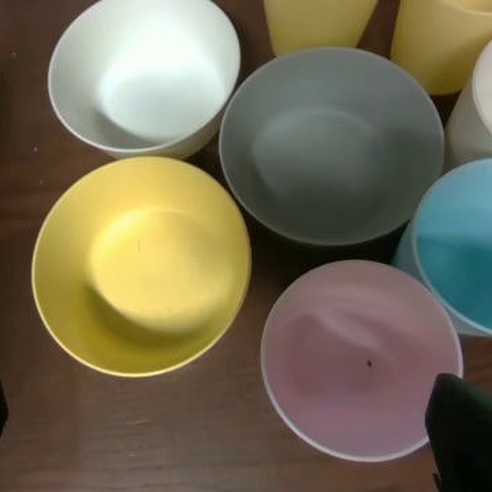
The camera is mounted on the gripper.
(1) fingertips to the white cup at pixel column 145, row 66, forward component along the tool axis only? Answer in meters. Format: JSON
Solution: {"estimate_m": 0.268}
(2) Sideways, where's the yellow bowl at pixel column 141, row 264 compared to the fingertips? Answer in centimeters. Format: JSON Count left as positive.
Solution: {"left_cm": 4.4}
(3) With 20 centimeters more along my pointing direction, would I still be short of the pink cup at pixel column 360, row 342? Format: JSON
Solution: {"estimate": false}
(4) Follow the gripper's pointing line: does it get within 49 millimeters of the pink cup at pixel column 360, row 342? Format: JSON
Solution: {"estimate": false}
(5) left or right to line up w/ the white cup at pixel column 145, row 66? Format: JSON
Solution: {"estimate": "left"}
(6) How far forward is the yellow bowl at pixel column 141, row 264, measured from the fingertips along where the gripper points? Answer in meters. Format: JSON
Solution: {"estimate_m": 0.176}
